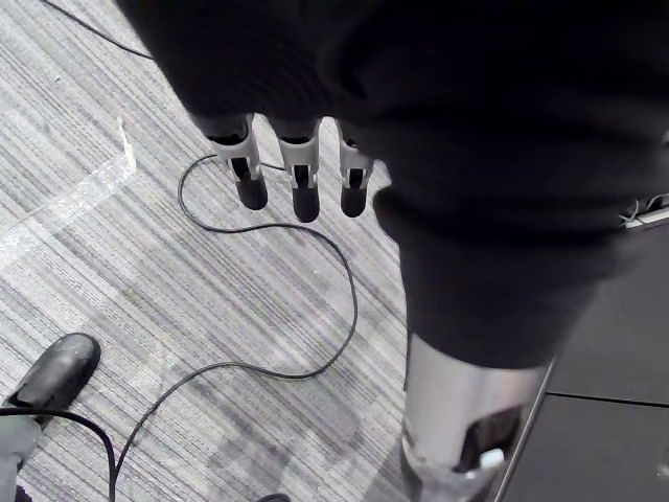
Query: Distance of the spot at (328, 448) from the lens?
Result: The camera is 24.2 in from the spot at (328, 448).
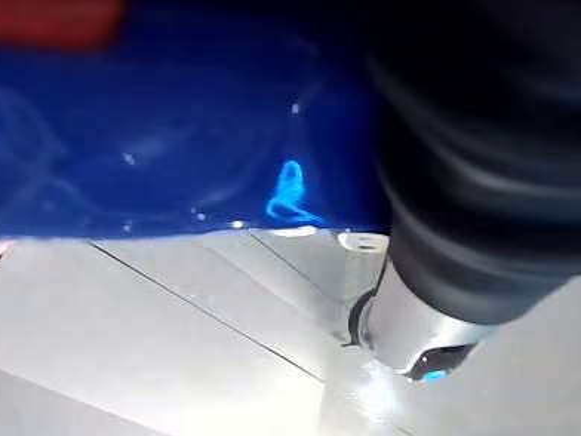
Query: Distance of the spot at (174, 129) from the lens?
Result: The camera is 3.2 in from the spot at (174, 129).
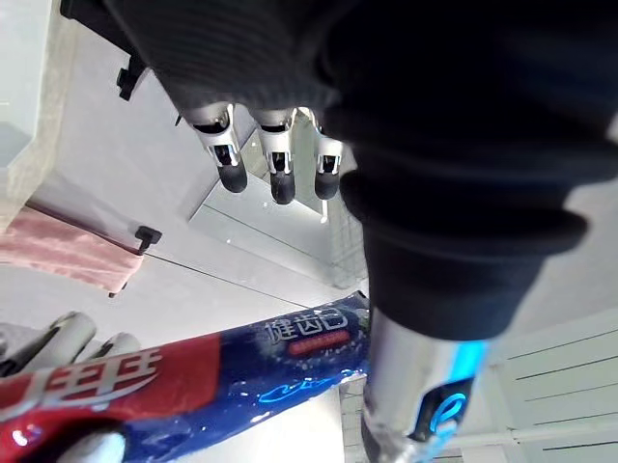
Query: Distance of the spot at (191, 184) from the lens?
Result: The camera is 26.9 in from the spot at (191, 184).
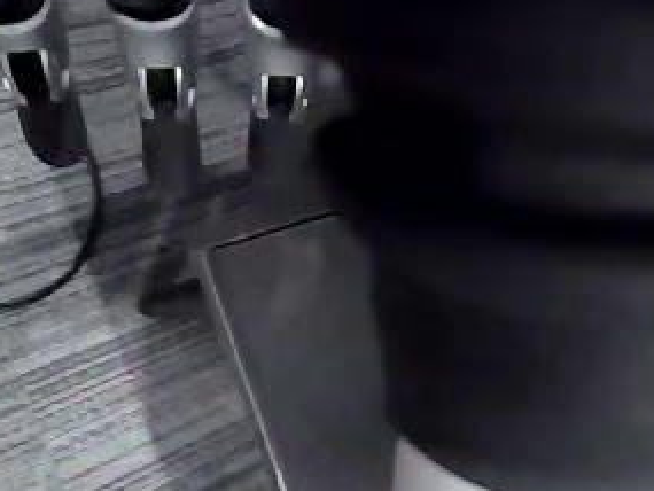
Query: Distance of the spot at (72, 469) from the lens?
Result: The camera is 22.2 in from the spot at (72, 469).
